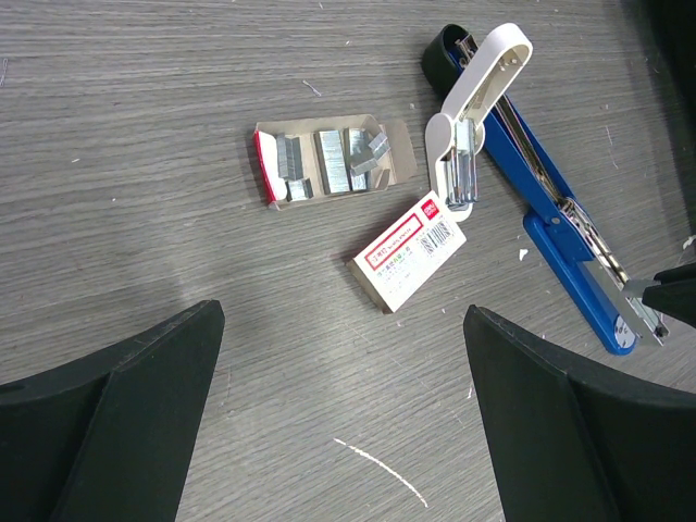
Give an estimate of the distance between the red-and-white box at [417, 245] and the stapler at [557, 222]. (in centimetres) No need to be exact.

12 cm

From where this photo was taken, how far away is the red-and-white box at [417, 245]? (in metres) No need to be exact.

0.24 m

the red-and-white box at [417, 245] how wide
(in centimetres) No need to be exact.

4 cm

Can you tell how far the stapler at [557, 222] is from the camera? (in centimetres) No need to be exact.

29 cm

